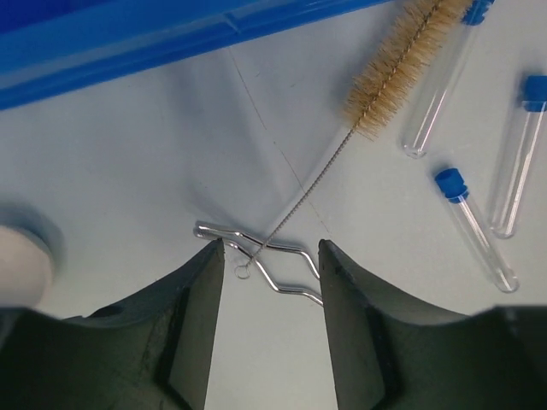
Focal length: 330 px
line length the surface at (497, 213) to the surface at (391, 381):
16.9 centimeters
the surface at (213, 178) behind the surface at (186, 392) (depth):
11.3 centimeters
camera range to the surface at (450, 154):
18.3 centimeters
